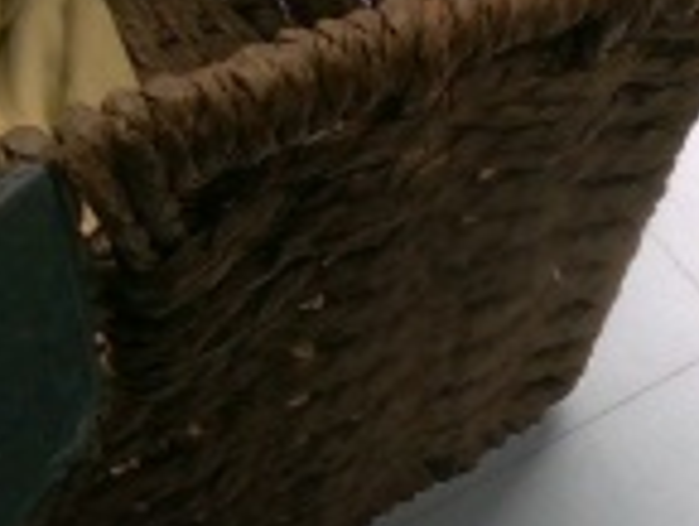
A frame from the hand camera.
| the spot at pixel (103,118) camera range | 8.9 cm |
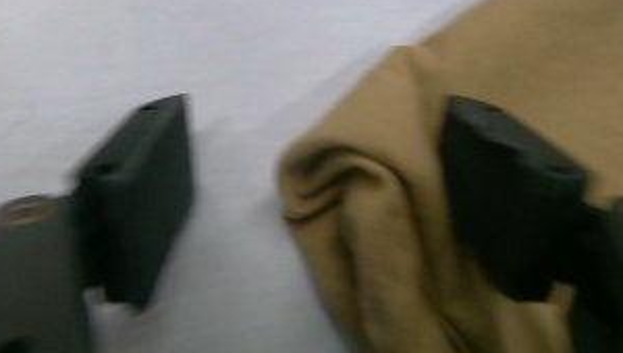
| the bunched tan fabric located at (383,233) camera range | 9.1 cm |
